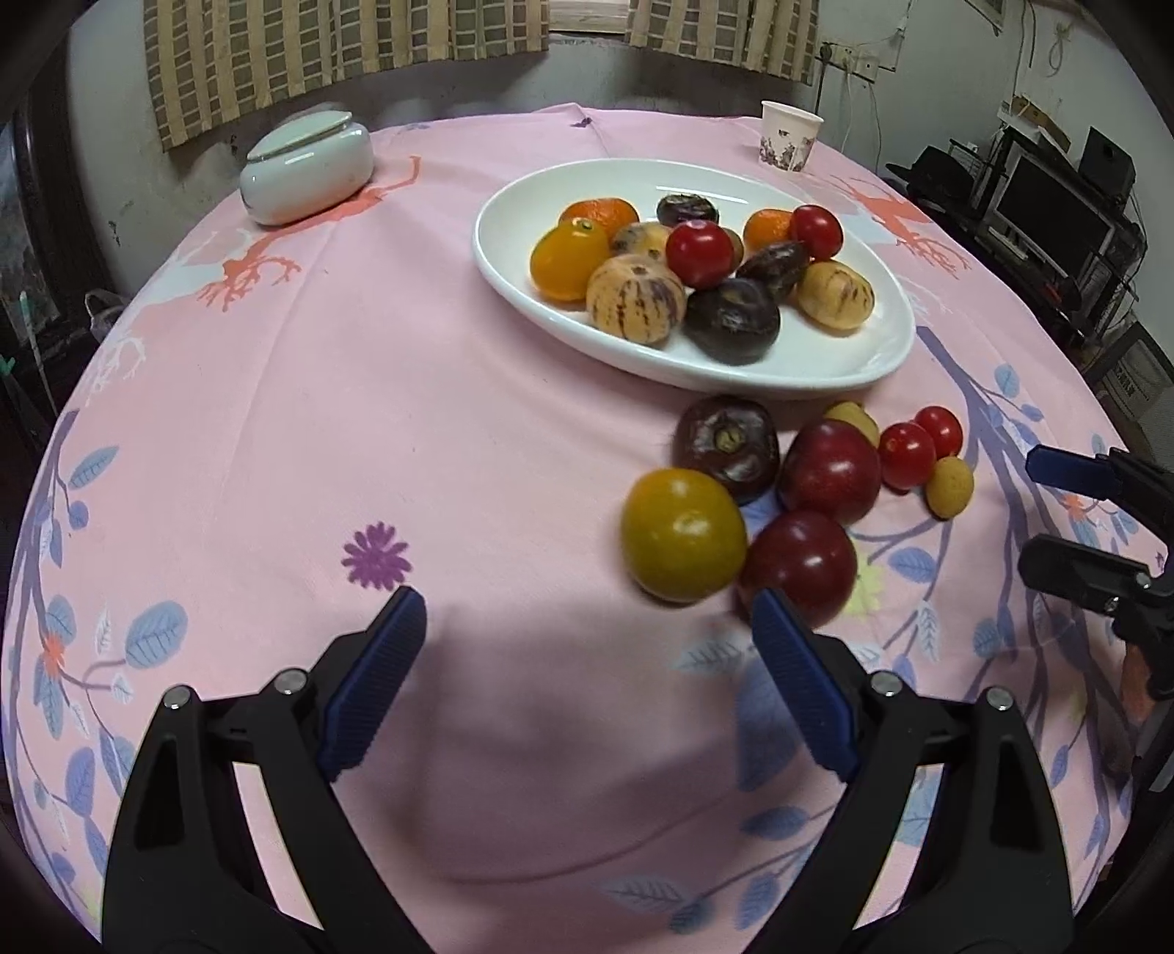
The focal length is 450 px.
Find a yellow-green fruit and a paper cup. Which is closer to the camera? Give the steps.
Yellow-green fruit: at (683, 536), depth ≈ 12.1 cm
Paper cup: at (789, 136), depth ≈ 35.3 cm
Compare the depths: 12.1 < 35.3
Closer to the camera: yellow-green fruit
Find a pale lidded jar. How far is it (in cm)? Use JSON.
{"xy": [309, 173], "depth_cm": 27.1}
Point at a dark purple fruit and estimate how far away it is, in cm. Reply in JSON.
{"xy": [727, 448], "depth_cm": 15.6}
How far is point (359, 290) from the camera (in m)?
0.23
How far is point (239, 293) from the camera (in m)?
0.23
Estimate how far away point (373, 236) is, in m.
0.26
